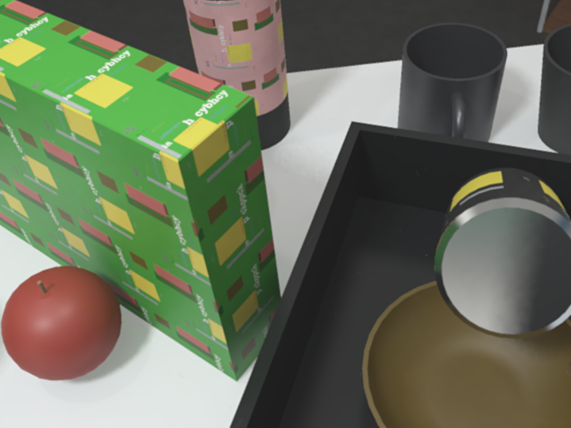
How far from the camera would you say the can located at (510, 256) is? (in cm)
31.6 cm
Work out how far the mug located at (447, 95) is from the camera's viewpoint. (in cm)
50.5 cm
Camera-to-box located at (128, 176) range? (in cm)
31.9 cm
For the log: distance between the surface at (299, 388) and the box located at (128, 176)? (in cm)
18.6 cm
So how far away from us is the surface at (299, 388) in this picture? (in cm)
41.6 cm
